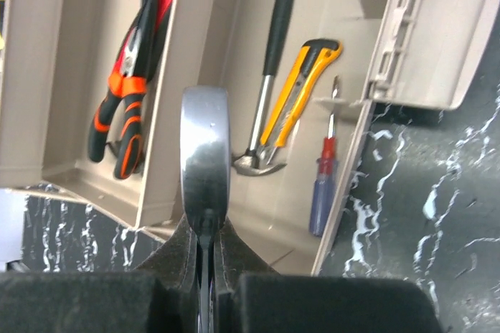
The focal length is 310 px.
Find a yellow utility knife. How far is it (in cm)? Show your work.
Pixel: (321, 50)
Opposite edges: (263, 146), (327, 39)
Size in pixels = √((327 − 263)² + (146 − 39)²) = 125 px
Actual size ≈ 12.7 cm
Depth = focal length × actual size ÷ size in pixels = 310 × 12.7 ÷ 125 = 31.5 cm
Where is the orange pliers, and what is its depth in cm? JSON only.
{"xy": [137, 61], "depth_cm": 26.6}
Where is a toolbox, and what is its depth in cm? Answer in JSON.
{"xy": [414, 41], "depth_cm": 20.6}
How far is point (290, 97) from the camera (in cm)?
33.9
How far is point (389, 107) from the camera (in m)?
0.299
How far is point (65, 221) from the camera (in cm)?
62.7
